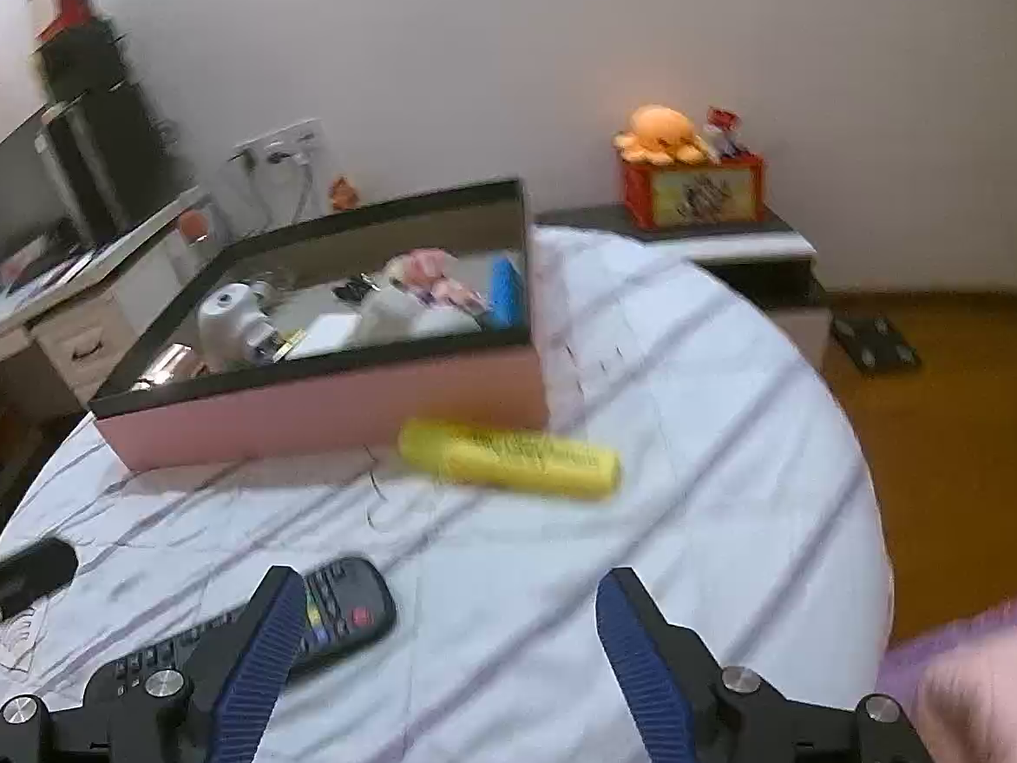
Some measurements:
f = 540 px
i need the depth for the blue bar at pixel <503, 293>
Around 31.1 cm
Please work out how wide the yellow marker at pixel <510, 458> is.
Around 2.8 cm
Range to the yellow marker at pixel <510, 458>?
Around 22.8 cm
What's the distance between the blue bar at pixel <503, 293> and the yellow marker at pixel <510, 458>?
Around 12.7 cm
